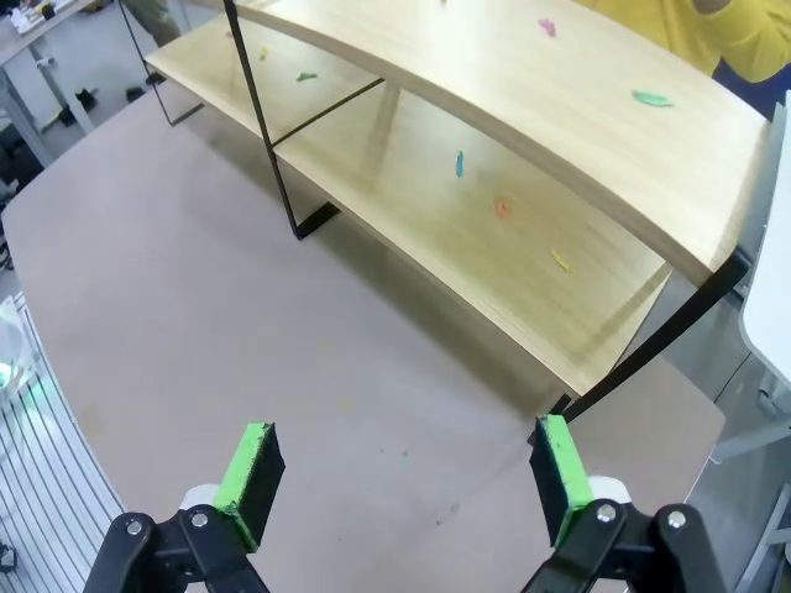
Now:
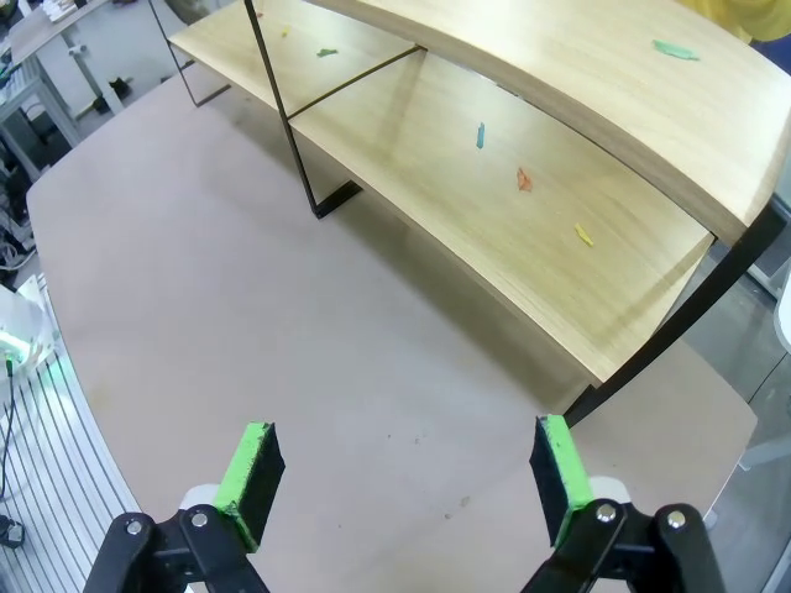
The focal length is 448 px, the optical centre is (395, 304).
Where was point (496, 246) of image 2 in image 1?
[478, 272]
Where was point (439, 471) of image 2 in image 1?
[427, 481]
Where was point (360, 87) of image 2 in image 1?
[341, 113]
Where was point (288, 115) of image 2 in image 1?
[272, 143]
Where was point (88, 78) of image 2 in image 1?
[54, 90]
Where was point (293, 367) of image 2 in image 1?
[282, 387]
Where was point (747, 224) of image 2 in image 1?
[713, 269]
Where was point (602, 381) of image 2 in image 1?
[580, 394]
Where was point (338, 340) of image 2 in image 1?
[324, 359]
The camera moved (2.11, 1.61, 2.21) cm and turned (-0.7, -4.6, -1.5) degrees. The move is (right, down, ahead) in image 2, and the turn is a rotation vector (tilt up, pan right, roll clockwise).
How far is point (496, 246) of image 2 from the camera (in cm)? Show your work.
Match in image 1: (478, 272)
Lens distortion: small
With the camera's turn undone = (478, 272) rotated by (0.7, 4.6, 1.5) degrees = (517, 269)
Disparity in y = 269 − 246 = 23 px
Pixels from centre = 269 − 304 = -35 px
Depth = (focal length × move down − pixels from centre × move ahead) ÷ disparity = (448 × 1.61 − (-35) × 2.21) ÷ 23 = (721.28 − (-77.35)) ÷ 23 = 798.63 ÷ 23 = 34.7 cm
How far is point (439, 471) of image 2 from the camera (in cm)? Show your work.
Match in image 1: (427, 481)
Lens distortion: too large to triangulate
Depth by eye ≈ 42.1 cm
